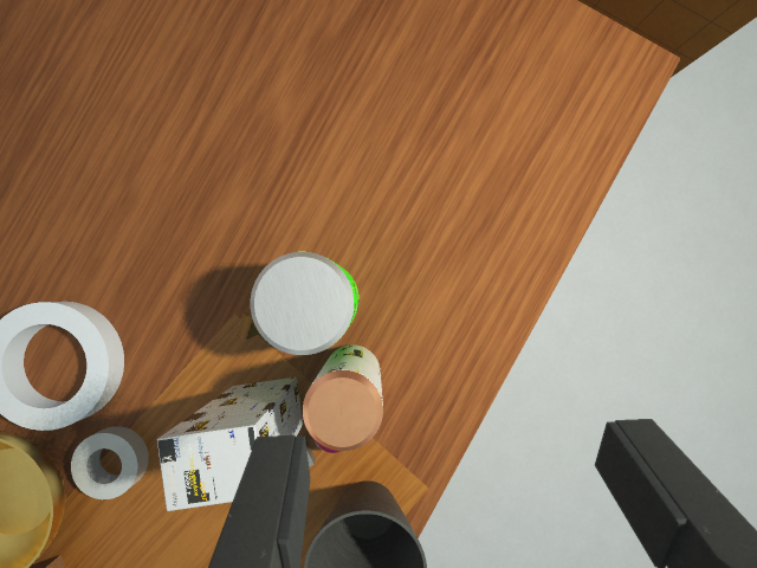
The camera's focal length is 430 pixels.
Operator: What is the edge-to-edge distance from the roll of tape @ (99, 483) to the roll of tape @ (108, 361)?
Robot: Roughly 1.7 centimeters.
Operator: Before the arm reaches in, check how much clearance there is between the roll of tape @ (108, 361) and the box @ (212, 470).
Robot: Roughly 10.6 centimeters.
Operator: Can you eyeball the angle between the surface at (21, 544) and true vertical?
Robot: Roughly 53°.
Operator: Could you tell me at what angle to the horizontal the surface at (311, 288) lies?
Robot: Roughly 0°.
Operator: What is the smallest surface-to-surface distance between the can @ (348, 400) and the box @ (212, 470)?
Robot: Roughly 2.7 centimeters.
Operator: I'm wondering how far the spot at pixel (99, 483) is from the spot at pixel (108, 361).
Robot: Roughly 11.2 centimeters.
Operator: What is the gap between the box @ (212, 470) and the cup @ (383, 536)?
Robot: Roughly 5.7 centimeters.
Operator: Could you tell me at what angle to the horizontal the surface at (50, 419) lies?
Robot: Roughly 0°.
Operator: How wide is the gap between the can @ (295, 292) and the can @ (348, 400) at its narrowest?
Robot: Roughly 1.2 centimeters.
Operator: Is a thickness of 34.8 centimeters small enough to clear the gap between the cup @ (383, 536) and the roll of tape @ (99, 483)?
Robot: No.
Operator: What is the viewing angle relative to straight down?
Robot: Roughly 1°.
